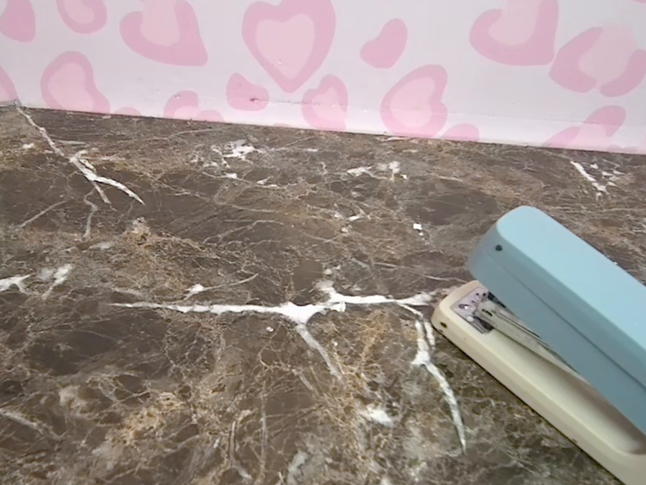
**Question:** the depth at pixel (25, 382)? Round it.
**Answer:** Seen from the camera, pixel (25, 382) lies at a depth of 21 cm.

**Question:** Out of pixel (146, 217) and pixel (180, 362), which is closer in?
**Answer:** The nearer to the camera, of pixel (146, 217) and pixel (180, 362), is pixel (180, 362).

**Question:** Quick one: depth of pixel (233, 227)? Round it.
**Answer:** Pixel (233, 227) lies at roughly 32 cm from the camera.

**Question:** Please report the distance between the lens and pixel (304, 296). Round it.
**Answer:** The camera is separated from pixel (304, 296) by 28 cm.

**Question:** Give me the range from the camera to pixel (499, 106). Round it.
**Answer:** Pixel (499, 106) appears at a camera distance of 48 cm.

